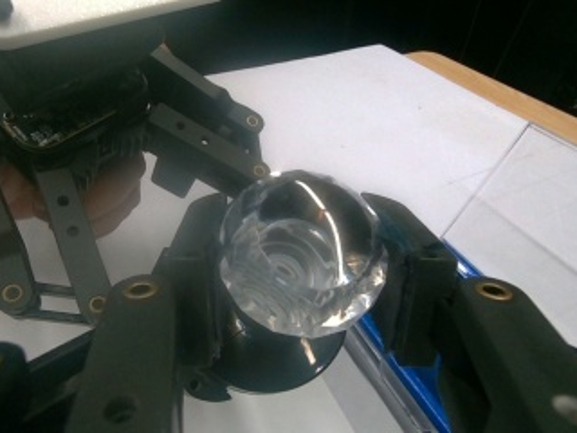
Question: Camera-to-point x=531, y=343 range? In cm, please. Leave out the unit.
Answer: 6.0

Question: Let me know the depth of point x=309, y=401. In cm, please. Leave out the unit.
Answer: 18.9

Question: Roughly how far is point x=549, y=239 from point x=395, y=320 in the actual scene? In cm, please. Leave out the unit.
Answer: 25.7

